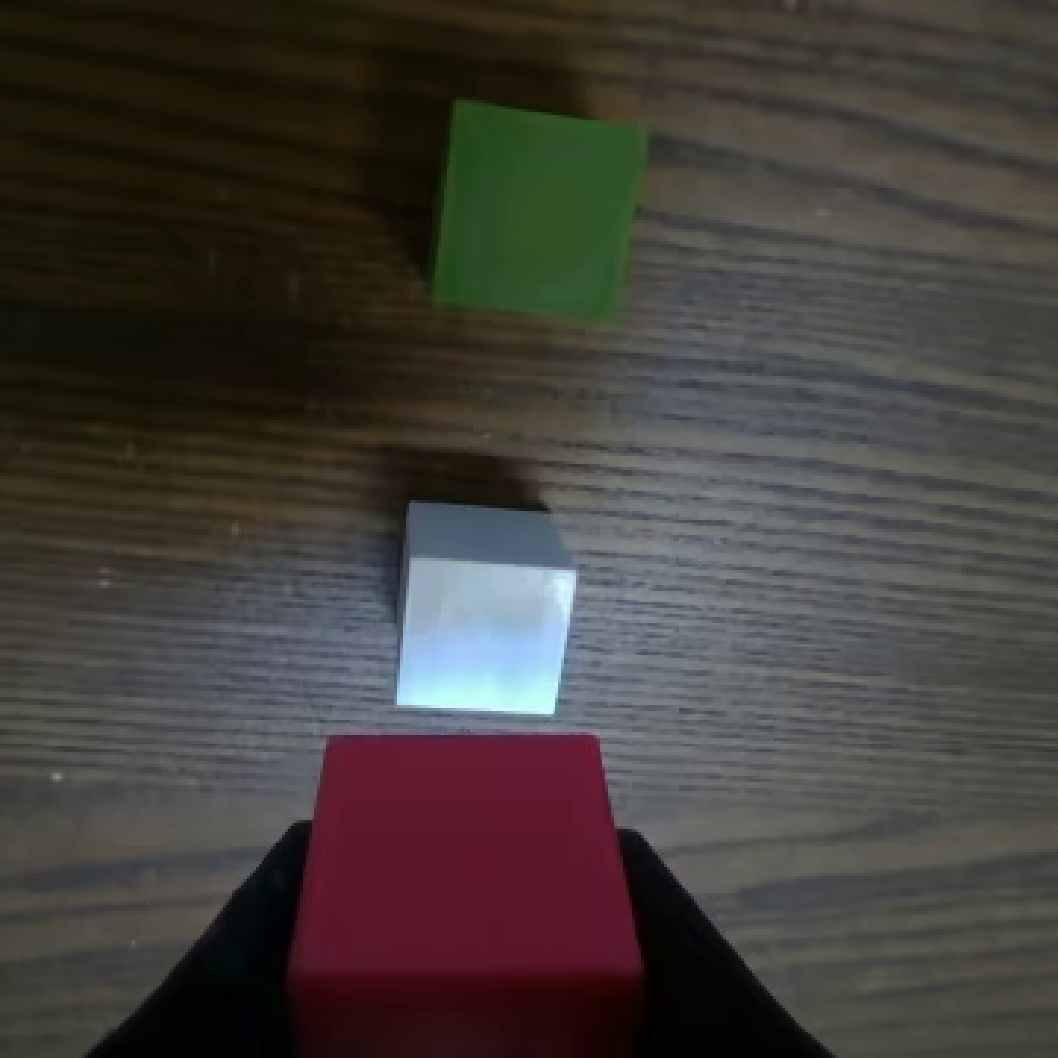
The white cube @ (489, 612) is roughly 2.7 cm across.
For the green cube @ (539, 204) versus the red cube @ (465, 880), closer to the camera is the red cube.
